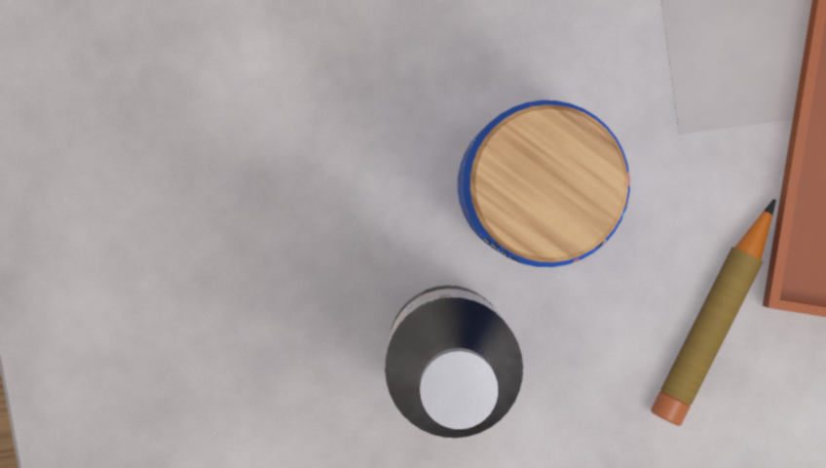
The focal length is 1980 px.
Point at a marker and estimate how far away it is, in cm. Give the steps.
Position in the image: (713, 322)
Opposite edges: (664, 419), (775, 199)
Apparent size = sqrt((775 - 664)**2 + (419 - 199)**2) = 246 px
True size ~ 12.2 cm
Depth = focal length * true size / apparent size = 1980 * 12.2 / 246 = 98.2 cm
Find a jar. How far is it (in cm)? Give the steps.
Position in the image: (544, 183)
Opposite edges: (486, 243), (605, 124)
Apparent size = sqrt((605 - 486)**2 + (243 - 124)**2) = 168 px
True size ~ 7.4 cm
Depth = focal length * true size / apparent size = 1980 * 7.4 / 168 = 87.2 cm
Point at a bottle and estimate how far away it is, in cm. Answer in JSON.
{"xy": [452, 363], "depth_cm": 76.4}
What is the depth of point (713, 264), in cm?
99.5
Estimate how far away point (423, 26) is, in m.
0.992
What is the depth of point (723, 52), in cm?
99.1
